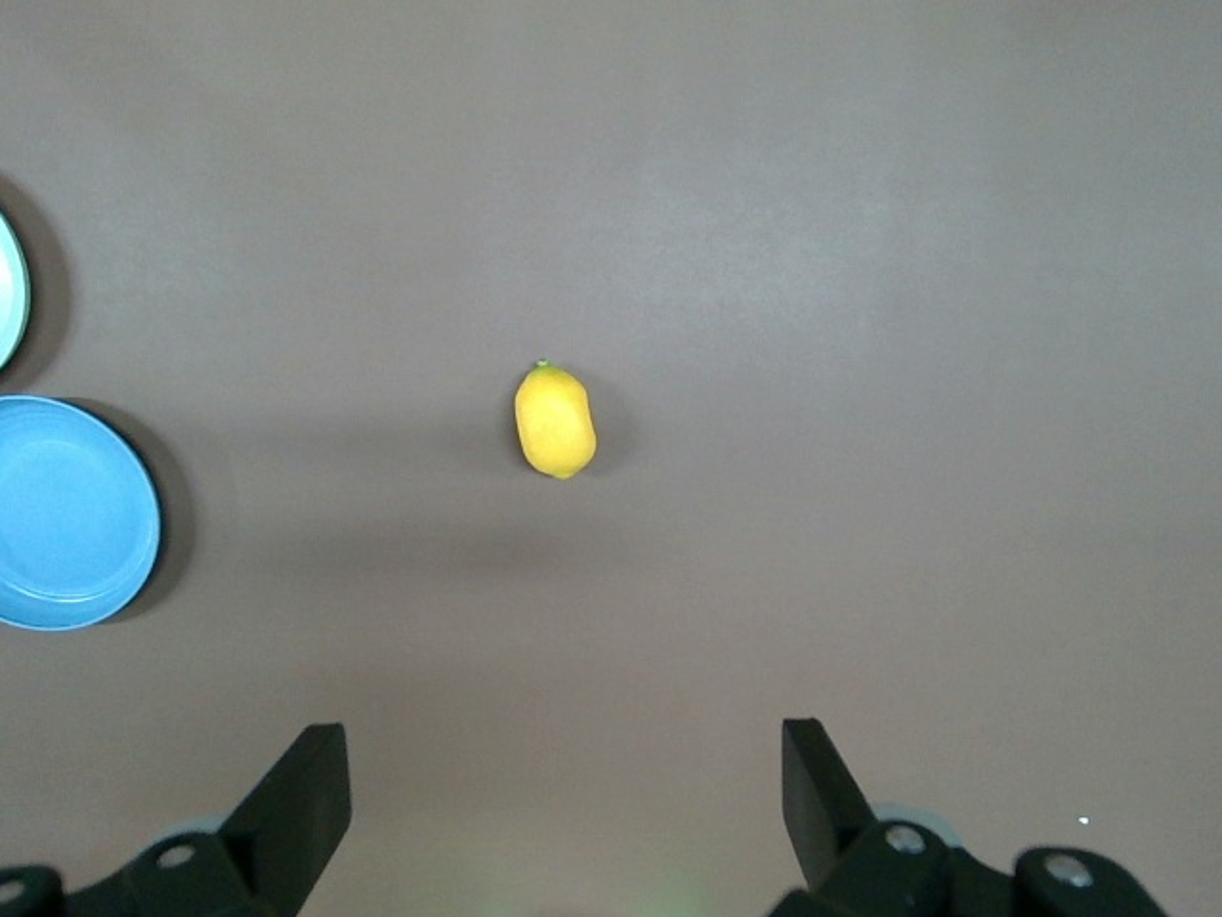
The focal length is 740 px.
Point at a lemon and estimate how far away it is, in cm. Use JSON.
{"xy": [558, 438], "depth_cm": 55.9}
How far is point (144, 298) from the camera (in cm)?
59.7
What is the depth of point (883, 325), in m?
0.60
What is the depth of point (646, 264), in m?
0.59
